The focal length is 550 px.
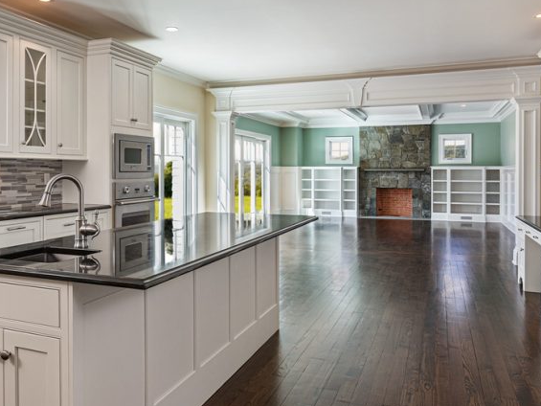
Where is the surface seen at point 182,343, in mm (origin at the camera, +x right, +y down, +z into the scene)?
(-431, 685, 2622)

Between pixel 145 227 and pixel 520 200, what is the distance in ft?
18.5

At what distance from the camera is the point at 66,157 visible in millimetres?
4990

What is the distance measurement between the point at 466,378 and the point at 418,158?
1253 cm

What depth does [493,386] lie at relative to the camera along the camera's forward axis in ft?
10.9

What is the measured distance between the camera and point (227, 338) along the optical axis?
10.6 feet

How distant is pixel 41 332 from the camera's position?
179 cm

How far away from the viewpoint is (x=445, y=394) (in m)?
3.15

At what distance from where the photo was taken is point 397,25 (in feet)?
18.4

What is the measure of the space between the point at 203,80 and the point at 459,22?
3.97 meters

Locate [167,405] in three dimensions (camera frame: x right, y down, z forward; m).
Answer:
(-0.47, 0.93, 2.44)

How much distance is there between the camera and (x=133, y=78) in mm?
5667

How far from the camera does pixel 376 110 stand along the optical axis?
41.6 feet

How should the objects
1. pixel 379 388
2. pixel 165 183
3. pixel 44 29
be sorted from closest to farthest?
pixel 379 388 < pixel 44 29 < pixel 165 183

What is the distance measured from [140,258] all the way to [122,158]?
11.6 ft

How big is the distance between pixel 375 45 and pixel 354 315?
317 cm

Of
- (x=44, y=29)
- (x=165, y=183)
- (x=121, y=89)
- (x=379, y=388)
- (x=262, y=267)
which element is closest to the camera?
(x=379, y=388)

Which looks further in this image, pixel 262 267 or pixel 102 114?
pixel 102 114

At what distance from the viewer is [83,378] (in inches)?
71.4

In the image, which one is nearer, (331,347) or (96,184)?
(331,347)

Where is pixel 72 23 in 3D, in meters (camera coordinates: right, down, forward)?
(-1.92, -1.74, 5.18)

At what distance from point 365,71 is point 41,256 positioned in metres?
6.36

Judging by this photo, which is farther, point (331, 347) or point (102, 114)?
point (102, 114)
